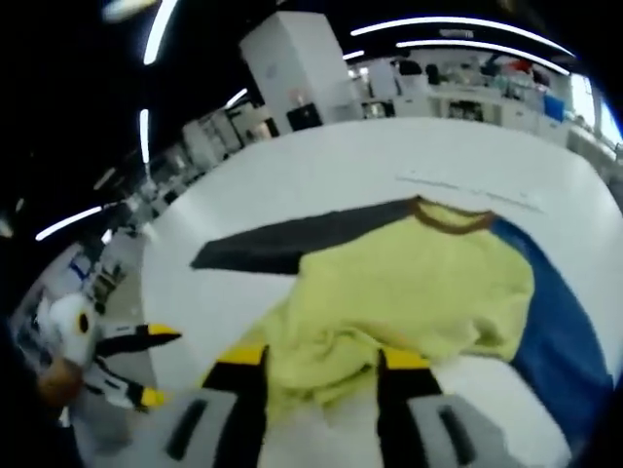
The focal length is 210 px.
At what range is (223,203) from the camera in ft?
2.107

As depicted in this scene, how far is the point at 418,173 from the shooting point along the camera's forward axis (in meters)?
0.365

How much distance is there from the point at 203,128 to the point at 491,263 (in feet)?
21.029

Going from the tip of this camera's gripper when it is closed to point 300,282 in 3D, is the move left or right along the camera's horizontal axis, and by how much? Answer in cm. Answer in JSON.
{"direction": "left", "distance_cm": 3.5}

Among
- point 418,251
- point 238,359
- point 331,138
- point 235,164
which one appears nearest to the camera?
point 238,359

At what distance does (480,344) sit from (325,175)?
1.541ft

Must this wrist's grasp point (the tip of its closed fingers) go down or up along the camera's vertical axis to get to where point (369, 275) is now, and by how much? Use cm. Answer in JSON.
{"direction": "up", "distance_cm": 2.9}

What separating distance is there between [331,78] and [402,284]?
3.004m

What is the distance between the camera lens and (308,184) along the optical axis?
483mm

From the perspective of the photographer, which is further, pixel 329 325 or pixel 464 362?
pixel 329 325

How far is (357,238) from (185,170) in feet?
19.544

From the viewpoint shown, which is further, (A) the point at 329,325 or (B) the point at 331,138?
(B) the point at 331,138

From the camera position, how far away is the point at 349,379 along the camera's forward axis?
5.46 inches

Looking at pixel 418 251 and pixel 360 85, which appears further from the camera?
pixel 360 85

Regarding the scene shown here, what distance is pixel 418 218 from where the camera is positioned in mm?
271

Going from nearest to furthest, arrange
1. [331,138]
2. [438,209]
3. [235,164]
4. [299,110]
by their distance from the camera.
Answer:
[438,209] → [331,138] → [235,164] → [299,110]

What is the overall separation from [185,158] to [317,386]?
6.148 meters

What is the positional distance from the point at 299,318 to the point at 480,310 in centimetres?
19.3

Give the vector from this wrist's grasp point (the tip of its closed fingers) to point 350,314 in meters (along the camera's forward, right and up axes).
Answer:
(0.078, 0.022, -0.009)

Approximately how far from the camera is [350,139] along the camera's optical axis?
669mm

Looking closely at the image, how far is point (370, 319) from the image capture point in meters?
0.193

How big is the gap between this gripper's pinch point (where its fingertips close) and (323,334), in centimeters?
6.8

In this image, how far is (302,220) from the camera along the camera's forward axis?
371 millimetres

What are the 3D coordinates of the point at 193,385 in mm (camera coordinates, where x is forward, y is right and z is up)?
(196, -172, -181)

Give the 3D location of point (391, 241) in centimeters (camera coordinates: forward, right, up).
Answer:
(25.8, 9.6, 1.5)

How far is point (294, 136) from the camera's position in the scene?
3.648 ft

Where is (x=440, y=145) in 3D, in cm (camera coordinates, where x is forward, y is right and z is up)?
(43.5, 33.3, 29.5)
